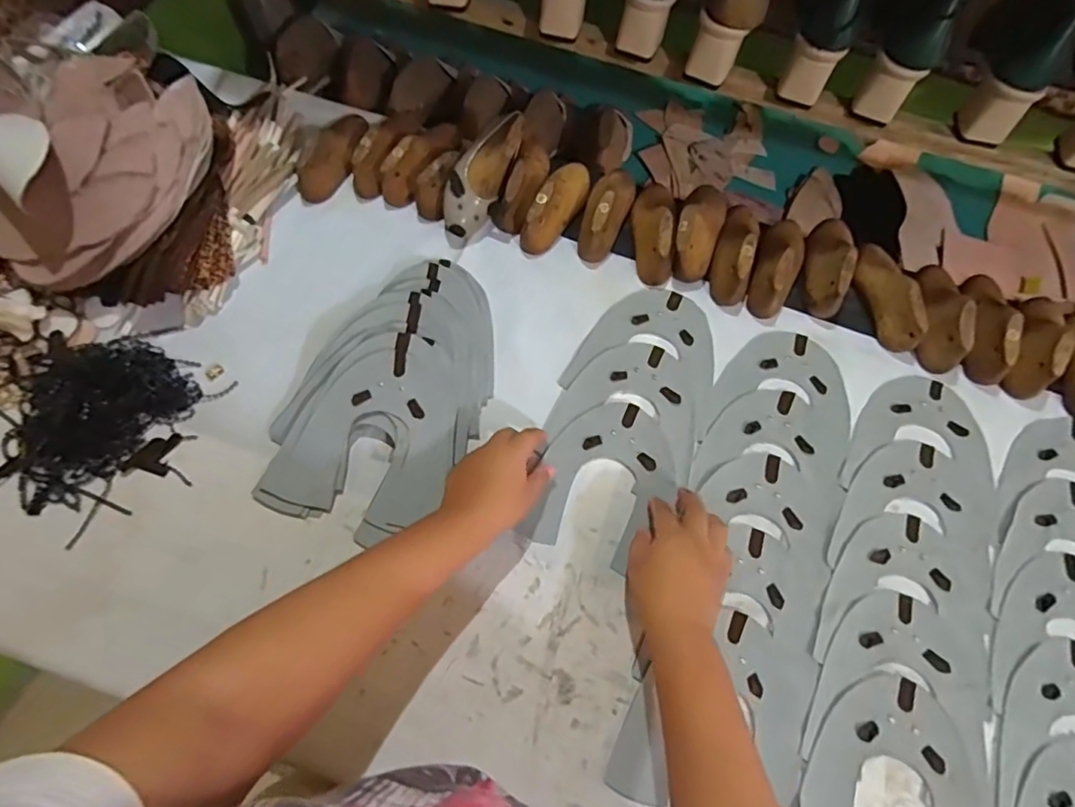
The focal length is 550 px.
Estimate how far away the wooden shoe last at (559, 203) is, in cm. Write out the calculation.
Opposite edges: (585, 166), (522, 250)
True size ≈ 12.3 cm
Size in the image = √((585 - 522)² + (250 - 166)²) = 105 px
Depth = focal length × true size / size in the image = 550 × 12.3 / 105 = 64.4 cm
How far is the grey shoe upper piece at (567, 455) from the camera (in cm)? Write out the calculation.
Opposite edges: (607, 403), (552, 544)
True size ≈ 14.9 cm
Size in the image = √((607 - 552)² + (544 - 403)²) = 151 px
Depth = focal length × true size / size in the image = 550 × 14.9 / 151 = 54.3 cm
